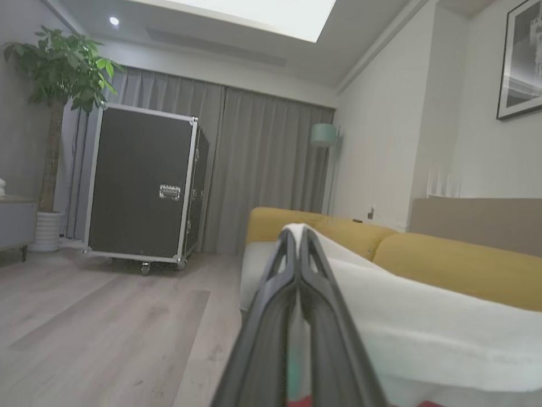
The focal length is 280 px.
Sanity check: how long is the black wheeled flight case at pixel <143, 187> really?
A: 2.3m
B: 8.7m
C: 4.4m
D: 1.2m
D

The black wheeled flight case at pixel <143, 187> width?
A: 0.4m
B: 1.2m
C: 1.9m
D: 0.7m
D

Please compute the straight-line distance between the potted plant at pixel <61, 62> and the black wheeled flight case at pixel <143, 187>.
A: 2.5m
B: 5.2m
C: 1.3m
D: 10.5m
C

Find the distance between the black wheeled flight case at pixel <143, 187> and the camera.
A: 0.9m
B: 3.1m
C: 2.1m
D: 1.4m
C

